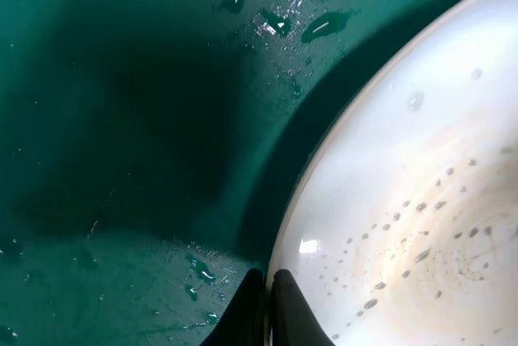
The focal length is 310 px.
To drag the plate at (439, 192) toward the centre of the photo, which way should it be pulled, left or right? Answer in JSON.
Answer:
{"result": "left"}
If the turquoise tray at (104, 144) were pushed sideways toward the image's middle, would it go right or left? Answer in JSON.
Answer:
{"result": "right"}
